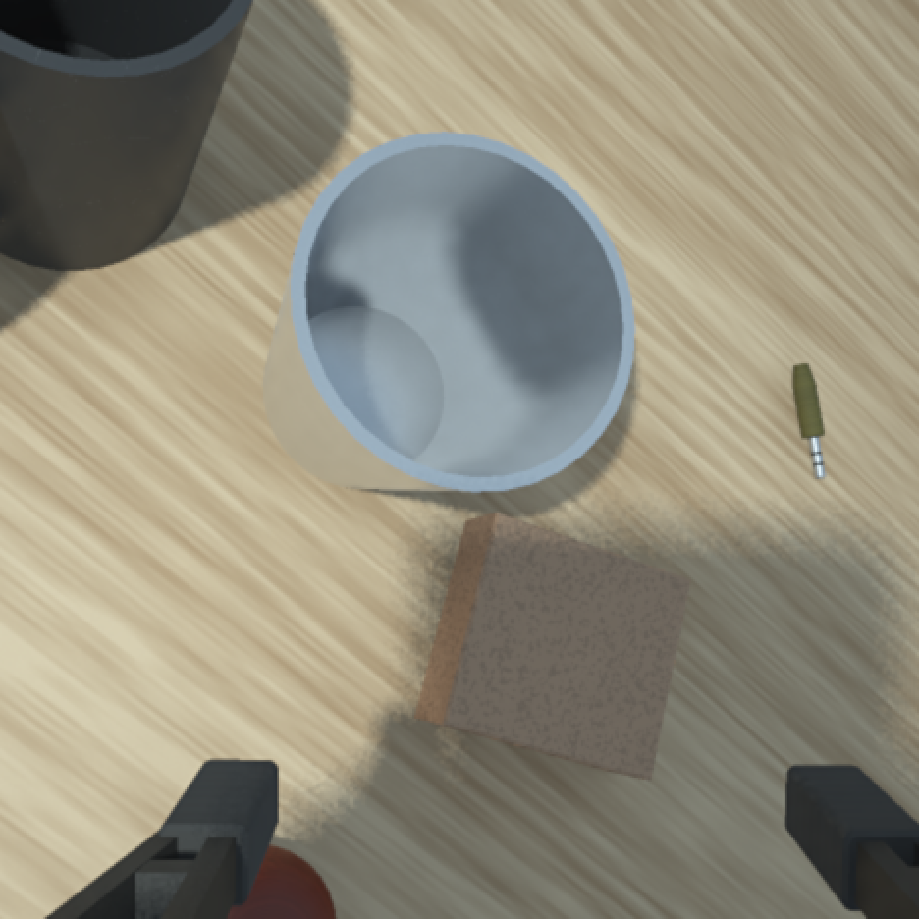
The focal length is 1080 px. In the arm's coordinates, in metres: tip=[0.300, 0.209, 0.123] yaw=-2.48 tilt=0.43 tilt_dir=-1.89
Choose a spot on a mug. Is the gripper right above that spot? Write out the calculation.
Mug: at (50, 120)
Going straight down, the gripper lands at: (260, 713)
Offset right in the image ≈ -0.062 m
Offset up in the image ≈ 0.113 m
Image right, in the arm's axes = (cos(yaw), sin(yaw)) = (cos(-2.48), sin(-2.48)) = (-0.789, -0.614)
Image up, in the arm's axes = (-sin(yaw), cos(yaw)) = (0.614, -0.789)
Move = offset right × image right + offset up × image up = -0.062 × (-0.789, -0.614) + 0.113 × (0.614, -0.789) = (0.118, -0.051) m
Target = tip + move = (0.300, 0.209) + (0.118, -0.051) = (0.418, 0.158) m
Distance to move = √(0.118² + (-0.051)²) = 0.129 m
Lined up (within 0.02 m)? 0.129 ≥ 0.02, so no
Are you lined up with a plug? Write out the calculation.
Plug: at (810, 413)
Going straight down, the gripper lands at: (260, 713)
Offset right in the image ≈ 0.176 m
Offset up in the image ≈ 0.095 m
Image right, in the arm's axes = (cos(yaw), sin(yaw)) = (cos(-2.48), sin(-2.48)) = (-0.789, -0.614)
Image up, in the arm's axes = (-sin(yaw), cos(yaw)) = (0.614, -0.789)
Move = offset right × image right + offset up × image up = 0.176 × (-0.789, -0.614) + 0.095 × (0.614, -0.789) = (-0.081, -0.183) m
Target = tip + move = (0.300, 0.209) + (-0.081, -0.183) = (0.219, 0.026) m
Distance to move = √((-0.081)² + (-0.183)²) = 0.200 m
Lined up (within 0.02 m)? 0.200 ≥ 0.02, so no
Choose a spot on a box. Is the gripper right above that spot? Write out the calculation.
Box: at (554, 647)
Going straight down, the gripper lands at: (260, 713)
Offset right in the image ≈ 0.074 m
Offset up in the image ≈ 0.017 m
Image right, in the arm's axes = (cos(yaw), sin(yaw)) = (cos(-2.48), sin(-2.48)) = (-0.789, -0.614)
Image up, in the arm's axes = (-sin(yaw), cos(yaw)) = (0.614, -0.789)
Move = offset right × image right + offset up × image up = 0.074 × (-0.789, -0.614) + 0.017 × (0.614, -0.789) = (-0.048, -0.059) m
Target = tip + move = (0.300, 0.209) + (-0.048, -0.059) = (0.252, 0.150) m
Distance to move = √((-0.048)² + (-0.059)²) = 0.076 m
Lined up (within 0.02 m)? 0.076 ≥ 0.02, so no
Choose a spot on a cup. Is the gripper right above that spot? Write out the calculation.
Cup: at (448, 323)
Going straight down, the gripper lands at: (260, 713)
Offset right in the image ≈ 0.044 m
Offset up in the image ≈ 0.105 m
Image right, in the arm's axes = (cos(yaw), sin(yaw)) = (cos(-2.48), sin(-2.48)) = (-0.789, -0.614)
Image up, in the arm's axes = (-sin(yaw), cos(yaw)) = (0.614, -0.789)
Move = offset right × image right + offset up × image up = 0.044 × (-0.789, -0.614) + 0.105 × (0.614, -0.789) = (0.030, -0.110) m
Target = tip + move = (0.300, 0.209) + (0.030, -0.110) = (0.330, 0.099) m
Distance to move = √(0.030² + (-0.110)²) = 0.114 m
Lined up (within 0.02 m)? 0.114 ≥ 0.02, so no
